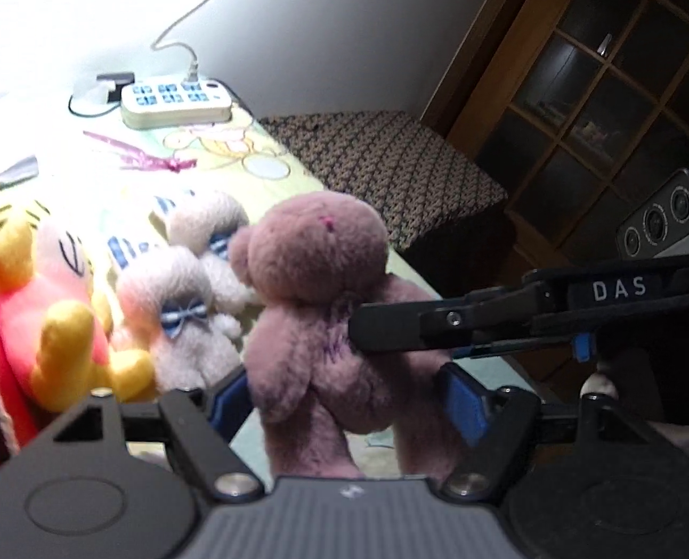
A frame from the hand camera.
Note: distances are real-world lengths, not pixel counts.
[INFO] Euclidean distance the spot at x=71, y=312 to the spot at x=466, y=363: 37.8 cm.
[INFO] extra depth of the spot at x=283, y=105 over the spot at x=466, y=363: 48.3 cm.
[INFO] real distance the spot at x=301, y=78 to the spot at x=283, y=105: 8.1 cm.
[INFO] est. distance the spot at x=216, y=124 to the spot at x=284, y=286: 50.5 cm.
